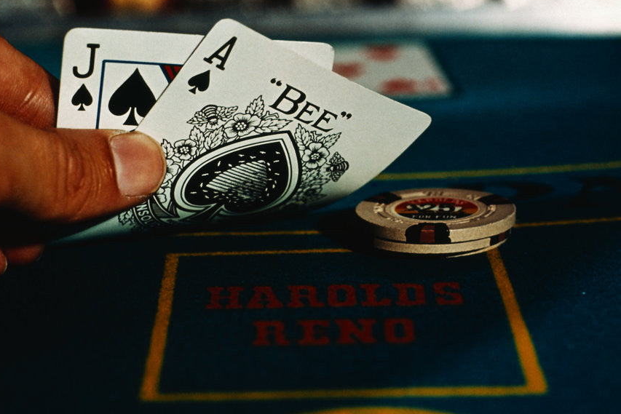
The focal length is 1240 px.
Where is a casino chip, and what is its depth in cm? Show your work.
Position in the image: (437, 221)
Endpoints: (359, 218), (515, 221)
Apparent size = sqrt((515 - 359)^2 + (221 - 218)^2) = 156 px
Real size: about 3.9 cm
Depth = focal length * real size / apparent size = 1240 * 3.9 / 156 = 31.0 cm
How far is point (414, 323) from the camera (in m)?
0.278
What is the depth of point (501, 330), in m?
0.274
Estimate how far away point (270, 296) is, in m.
0.293
